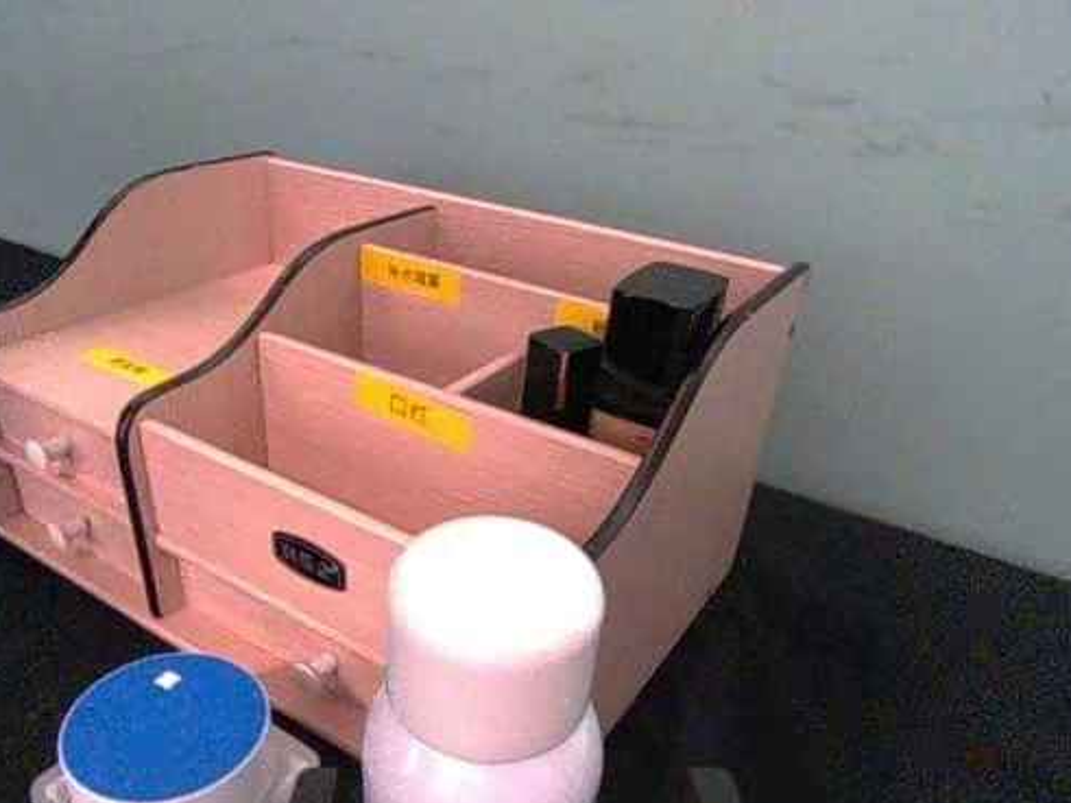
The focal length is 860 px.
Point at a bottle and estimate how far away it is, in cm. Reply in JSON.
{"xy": [485, 742], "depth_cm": 13.3}
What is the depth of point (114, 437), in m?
0.290
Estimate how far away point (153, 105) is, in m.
0.583
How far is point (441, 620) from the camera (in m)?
0.127
